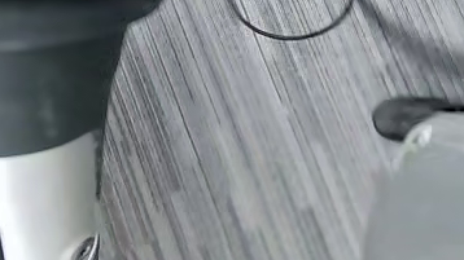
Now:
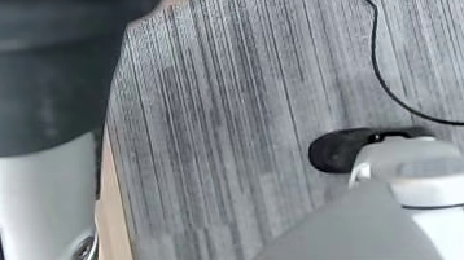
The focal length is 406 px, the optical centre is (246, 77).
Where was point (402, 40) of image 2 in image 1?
[268, 48]
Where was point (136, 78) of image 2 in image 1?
hidden
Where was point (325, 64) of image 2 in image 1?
[209, 79]
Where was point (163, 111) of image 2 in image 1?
hidden
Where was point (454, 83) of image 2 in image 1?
[315, 80]
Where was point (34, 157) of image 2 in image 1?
on the gripper
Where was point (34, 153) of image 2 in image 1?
on the gripper
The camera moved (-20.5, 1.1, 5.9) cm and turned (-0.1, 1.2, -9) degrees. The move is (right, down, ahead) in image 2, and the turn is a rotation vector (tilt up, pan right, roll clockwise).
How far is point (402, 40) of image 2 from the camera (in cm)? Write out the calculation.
In image 1: (268, 48)
Lens distortion: small
With the camera's turn undone = (268, 48) rotated by (0.1, -1.2, 9) degrees = (264, 50)
Disparity in x = 264 - 402 = -138 px
Pixels from centre = 264 - 246 = 18 px
Depth = (focal length * move right - pixels from centre * move ahead) / disparity = (406 * (-20.5) - 18 * 5.9) / (-138) = (-8323 - 106.2) / (-138) = -8429.2 / (-138) = 61.1 cm
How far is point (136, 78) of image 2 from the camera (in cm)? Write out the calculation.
In image 1: hidden, so can't triangulate
Depth: about 76.1 cm
